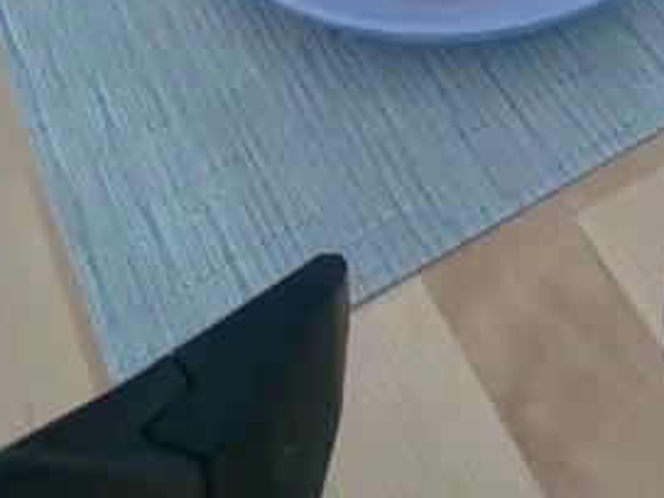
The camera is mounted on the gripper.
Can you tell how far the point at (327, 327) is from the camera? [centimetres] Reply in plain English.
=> The point at (327, 327) has a depth from the camera of 9.1 cm.
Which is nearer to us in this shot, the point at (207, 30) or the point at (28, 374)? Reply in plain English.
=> Of the point at (28, 374) and the point at (207, 30), the one nearer the lens is the point at (28, 374).
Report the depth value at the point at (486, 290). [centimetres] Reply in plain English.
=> From where the picture was taken, the point at (486, 290) is about 22.3 cm away.
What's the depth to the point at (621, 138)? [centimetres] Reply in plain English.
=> The scene depth at the point at (621, 138) is 23.4 cm.
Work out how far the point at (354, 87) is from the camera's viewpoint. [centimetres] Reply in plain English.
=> The z-distance from the camera to the point at (354, 87) is 25.7 cm.
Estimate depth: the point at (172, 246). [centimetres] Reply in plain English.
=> The range from the camera to the point at (172, 246) is 24.5 cm.
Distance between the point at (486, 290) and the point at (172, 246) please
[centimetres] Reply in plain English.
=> Straight-line distance, the point at (486, 290) to the point at (172, 246): 9.3 cm.
